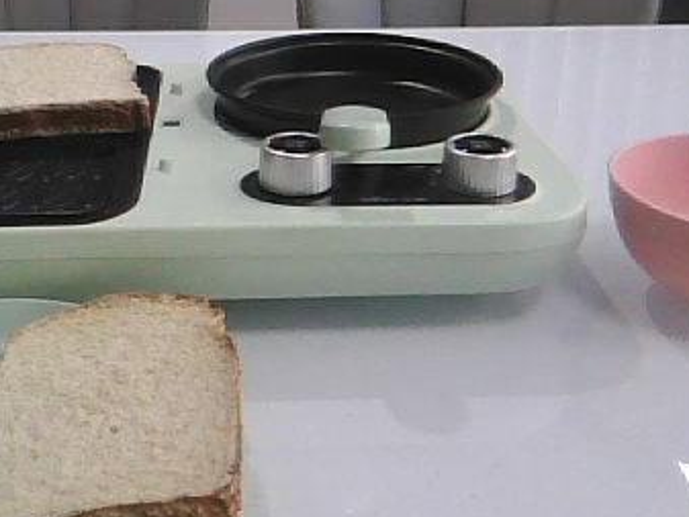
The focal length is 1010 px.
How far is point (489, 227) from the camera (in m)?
0.427
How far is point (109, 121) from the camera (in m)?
0.528
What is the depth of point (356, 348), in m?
0.450
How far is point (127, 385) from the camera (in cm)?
36.4
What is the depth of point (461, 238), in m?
0.426
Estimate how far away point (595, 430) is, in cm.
39.4
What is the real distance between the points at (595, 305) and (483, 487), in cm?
15.9
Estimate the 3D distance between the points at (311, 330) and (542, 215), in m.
0.116
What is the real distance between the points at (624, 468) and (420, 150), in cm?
19.2
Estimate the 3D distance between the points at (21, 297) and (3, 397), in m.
0.069
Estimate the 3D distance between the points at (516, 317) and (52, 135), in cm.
25.2
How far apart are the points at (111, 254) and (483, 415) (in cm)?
16.7
